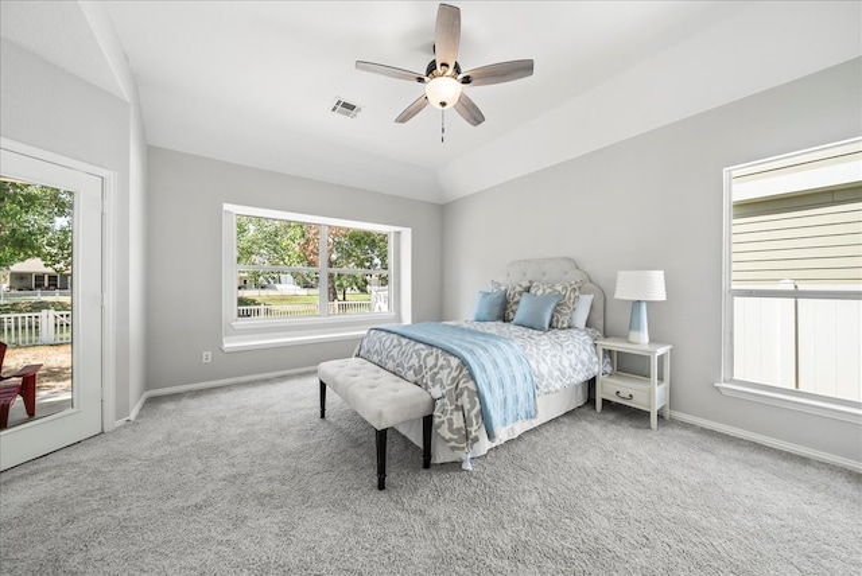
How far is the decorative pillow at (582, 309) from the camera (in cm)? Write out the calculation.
Edges: (587, 294), (577, 328)
Real size ≈ 35.3 cm
Size in pixels = √((587 - 577)² + (328 - 294)²) = 35 px
Focal length ≈ 320 px
Depth = focal length × real size / size in pixels = 320 × 35.3 / 35 = 322.7 cm
